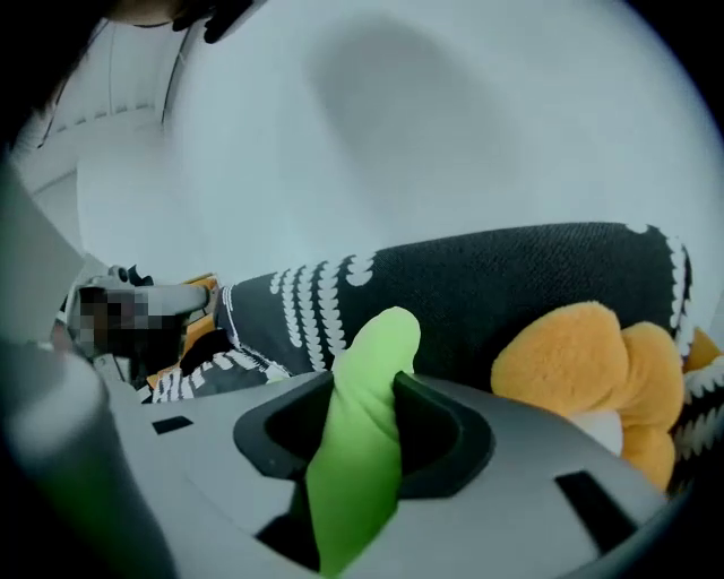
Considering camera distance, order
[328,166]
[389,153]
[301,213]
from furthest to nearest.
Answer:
1. [301,213]
2. [328,166]
3. [389,153]

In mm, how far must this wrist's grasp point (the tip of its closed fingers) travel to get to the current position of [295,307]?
282

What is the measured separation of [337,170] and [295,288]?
0.24 m

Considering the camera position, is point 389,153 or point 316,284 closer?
point 389,153

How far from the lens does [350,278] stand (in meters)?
0.27

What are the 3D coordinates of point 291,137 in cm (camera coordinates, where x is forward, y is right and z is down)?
(26.7, -14.9, -31.0)

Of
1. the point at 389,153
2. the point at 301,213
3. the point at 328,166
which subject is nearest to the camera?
the point at 389,153

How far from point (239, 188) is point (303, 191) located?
312 millimetres

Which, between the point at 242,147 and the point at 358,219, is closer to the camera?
the point at 358,219

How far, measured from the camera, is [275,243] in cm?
41.6

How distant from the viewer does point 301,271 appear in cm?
34.9

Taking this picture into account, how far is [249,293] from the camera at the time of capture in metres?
0.50

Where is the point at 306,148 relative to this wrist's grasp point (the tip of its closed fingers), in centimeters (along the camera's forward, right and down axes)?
(15.7, -10.3, -31.9)

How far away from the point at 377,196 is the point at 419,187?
0.216 feet

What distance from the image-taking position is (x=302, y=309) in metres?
0.34

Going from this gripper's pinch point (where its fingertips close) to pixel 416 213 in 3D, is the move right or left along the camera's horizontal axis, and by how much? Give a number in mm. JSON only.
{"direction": "right", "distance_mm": 82}

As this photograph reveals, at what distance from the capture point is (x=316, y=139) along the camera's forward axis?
0.807 feet

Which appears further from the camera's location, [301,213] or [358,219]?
[301,213]

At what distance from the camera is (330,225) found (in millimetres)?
312

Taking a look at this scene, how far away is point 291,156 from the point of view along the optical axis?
285 millimetres

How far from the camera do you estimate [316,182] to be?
287 mm

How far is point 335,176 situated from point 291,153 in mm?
132

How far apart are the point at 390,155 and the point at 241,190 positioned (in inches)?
18.73

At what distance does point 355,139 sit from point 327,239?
7.25 inches

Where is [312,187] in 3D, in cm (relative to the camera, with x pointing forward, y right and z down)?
(29.4, -9.9, -19.5)

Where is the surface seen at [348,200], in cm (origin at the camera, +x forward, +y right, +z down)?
(27.2, -2.6, -15.0)
